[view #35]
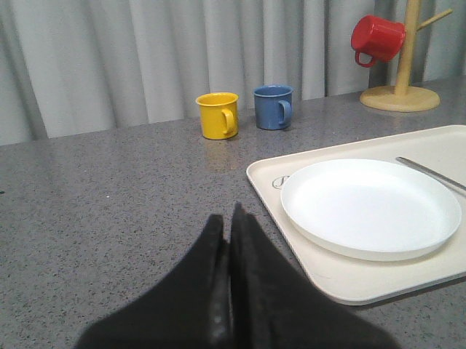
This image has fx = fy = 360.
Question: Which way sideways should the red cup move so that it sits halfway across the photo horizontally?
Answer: left

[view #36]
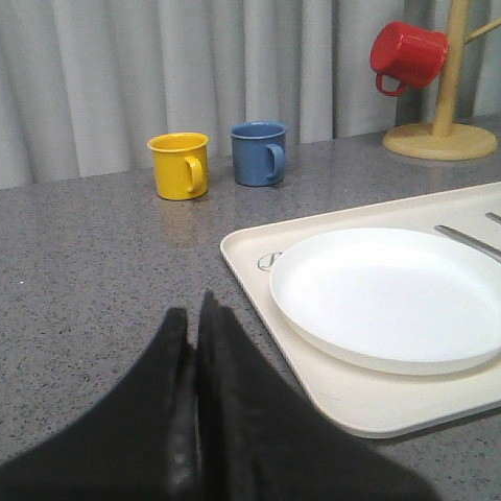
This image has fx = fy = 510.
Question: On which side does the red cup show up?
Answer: right

